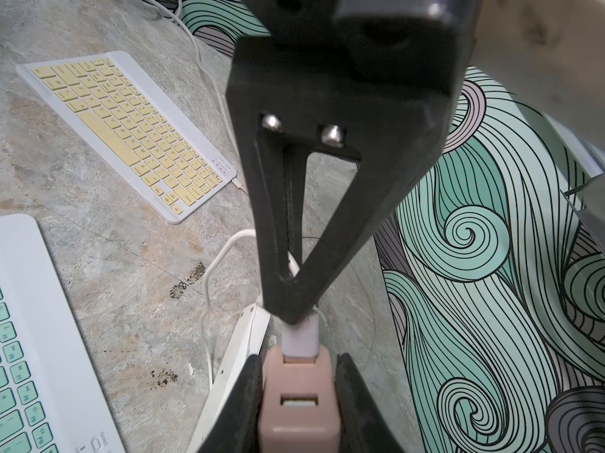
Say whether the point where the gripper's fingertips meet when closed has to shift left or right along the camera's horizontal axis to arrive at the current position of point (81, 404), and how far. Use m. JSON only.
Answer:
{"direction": "left", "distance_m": 0.192}

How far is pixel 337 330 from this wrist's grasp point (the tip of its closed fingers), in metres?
0.370

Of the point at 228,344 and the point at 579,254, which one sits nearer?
the point at 228,344

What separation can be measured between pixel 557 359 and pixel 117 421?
1.902 feet

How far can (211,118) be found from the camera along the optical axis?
462mm

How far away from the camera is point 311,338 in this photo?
0.088m

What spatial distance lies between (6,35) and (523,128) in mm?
807

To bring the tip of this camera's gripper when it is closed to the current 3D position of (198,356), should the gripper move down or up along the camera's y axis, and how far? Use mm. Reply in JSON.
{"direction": "down", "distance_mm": 92}

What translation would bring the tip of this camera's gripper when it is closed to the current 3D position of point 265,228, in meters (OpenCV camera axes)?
(-0.011, -0.049, -0.005)

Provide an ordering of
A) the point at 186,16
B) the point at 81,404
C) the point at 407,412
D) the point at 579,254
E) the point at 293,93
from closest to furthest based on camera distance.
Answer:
the point at 293,93 < the point at 81,404 < the point at 579,254 < the point at 407,412 < the point at 186,16

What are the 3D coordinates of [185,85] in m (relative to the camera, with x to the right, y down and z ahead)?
(-0.214, -0.240, 0.454)

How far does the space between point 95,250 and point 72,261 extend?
0.070 feet

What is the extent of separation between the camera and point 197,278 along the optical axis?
327 mm

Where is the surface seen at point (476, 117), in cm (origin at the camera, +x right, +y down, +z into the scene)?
(37.1, -21.8, 55.7)

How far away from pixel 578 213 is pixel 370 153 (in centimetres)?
48.3

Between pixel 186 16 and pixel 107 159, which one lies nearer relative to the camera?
pixel 107 159

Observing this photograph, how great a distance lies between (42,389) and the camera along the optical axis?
0.208 metres

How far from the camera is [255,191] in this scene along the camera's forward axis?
8.8cm

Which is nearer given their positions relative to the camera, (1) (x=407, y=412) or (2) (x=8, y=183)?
(2) (x=8, y=183)

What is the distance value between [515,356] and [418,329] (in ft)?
0.516

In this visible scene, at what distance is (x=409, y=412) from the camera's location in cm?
47.3

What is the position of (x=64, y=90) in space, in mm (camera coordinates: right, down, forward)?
(-308, -164, 316)

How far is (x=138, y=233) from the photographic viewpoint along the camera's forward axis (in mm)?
303

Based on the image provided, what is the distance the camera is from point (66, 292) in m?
0.242

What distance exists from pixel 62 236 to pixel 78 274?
4.2cm

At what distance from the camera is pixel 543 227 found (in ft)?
1.446

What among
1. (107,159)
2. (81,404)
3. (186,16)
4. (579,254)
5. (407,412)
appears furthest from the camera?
(186,16)
